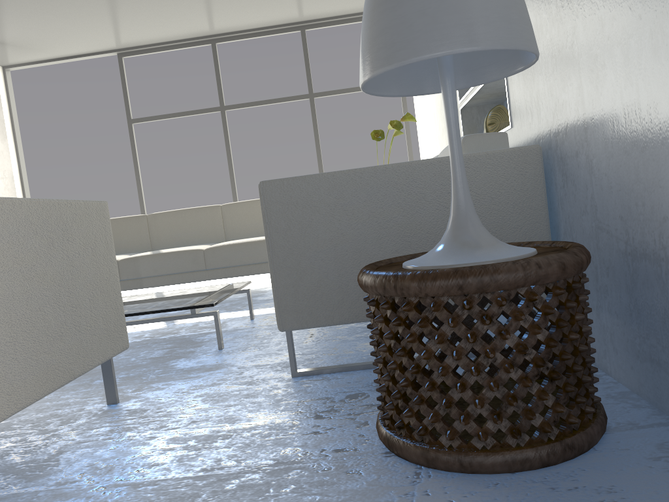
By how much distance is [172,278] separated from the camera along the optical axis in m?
3.74

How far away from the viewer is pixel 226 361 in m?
2.06

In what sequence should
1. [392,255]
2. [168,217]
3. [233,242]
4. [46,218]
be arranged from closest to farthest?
[46,218], [392,255], [233,242], [168,217]

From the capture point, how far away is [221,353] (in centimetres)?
221

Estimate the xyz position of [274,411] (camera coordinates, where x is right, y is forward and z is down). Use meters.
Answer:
(-0.15, 1.45, 0.40)

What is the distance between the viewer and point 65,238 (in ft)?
4.66

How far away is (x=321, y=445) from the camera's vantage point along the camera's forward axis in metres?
1.20

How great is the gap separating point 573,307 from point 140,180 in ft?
19.4

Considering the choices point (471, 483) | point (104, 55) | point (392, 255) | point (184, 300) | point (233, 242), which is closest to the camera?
point (471, 483)

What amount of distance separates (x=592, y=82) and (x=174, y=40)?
5647mm

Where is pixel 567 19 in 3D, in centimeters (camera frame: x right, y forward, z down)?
(55, 138, -55)

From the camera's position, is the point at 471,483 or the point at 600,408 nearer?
the point at 471,483

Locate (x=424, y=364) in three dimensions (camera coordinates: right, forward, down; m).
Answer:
(0.16, 1.02, 0.20)

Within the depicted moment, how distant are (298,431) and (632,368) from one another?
0.74 metres

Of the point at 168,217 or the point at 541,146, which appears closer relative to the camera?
the point at 541,146

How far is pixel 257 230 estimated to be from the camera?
169 inches

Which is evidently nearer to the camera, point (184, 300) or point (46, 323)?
point (46, 323)

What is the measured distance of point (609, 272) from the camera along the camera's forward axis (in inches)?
51.8

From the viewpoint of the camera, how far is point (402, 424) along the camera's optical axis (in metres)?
1.08

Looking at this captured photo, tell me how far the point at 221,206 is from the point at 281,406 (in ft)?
9.83

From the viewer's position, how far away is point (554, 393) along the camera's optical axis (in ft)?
3.98

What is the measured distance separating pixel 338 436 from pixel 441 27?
0.83 m

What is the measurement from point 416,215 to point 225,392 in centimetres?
75
